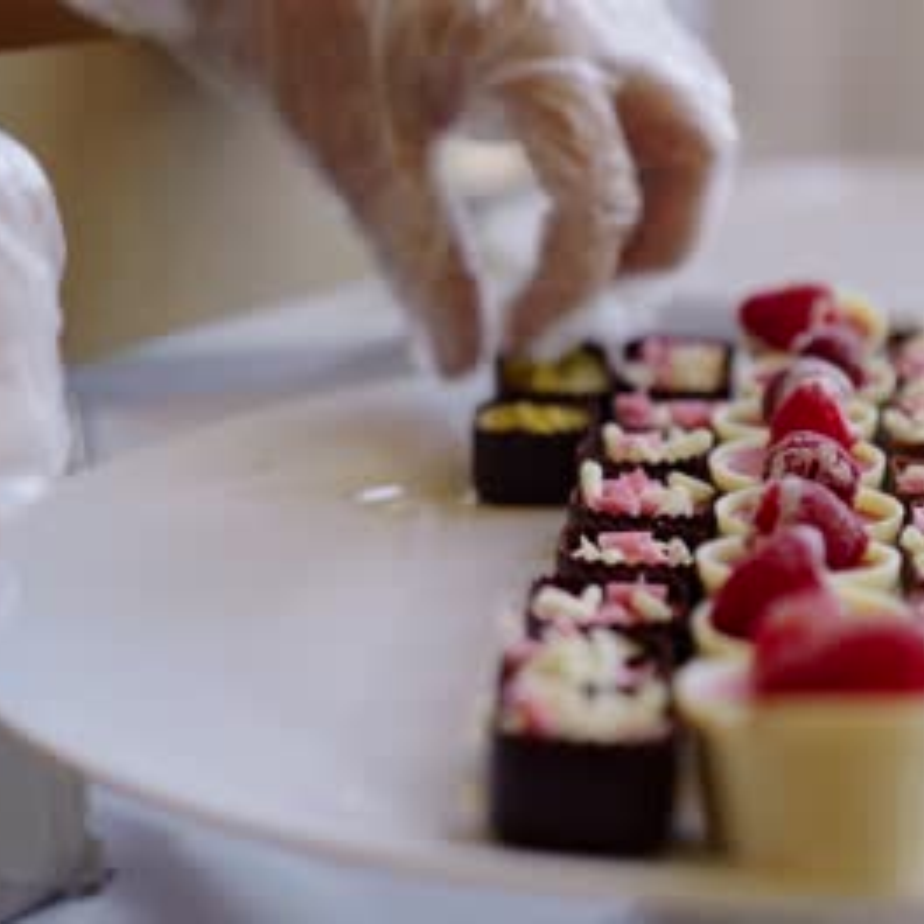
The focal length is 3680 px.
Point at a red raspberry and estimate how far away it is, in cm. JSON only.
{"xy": [838, 656], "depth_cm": 45.9}
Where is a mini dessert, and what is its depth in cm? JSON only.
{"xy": [838, 757], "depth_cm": 45.8}
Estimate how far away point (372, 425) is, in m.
0.698
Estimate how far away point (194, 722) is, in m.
0.525
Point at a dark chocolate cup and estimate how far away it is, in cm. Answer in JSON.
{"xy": [582, 792], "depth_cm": 48.2}
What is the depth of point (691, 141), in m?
0.711
